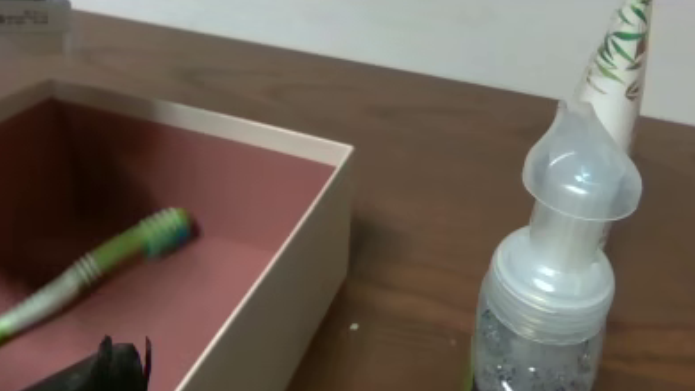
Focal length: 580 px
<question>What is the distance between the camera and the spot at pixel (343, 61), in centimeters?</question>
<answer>approx. 63 centimeters</answer>
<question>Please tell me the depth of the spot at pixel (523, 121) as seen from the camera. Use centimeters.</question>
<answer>approx. 54 centimeters</answer>
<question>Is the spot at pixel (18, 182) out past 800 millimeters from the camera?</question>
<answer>no</answer>
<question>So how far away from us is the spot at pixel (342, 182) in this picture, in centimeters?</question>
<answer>approx. 30 centimeters</answer>
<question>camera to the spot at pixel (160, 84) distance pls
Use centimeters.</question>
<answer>approx. 56 centimeters</answer>
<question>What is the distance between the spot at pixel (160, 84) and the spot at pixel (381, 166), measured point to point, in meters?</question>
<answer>approx. 0.23 meters</answer>
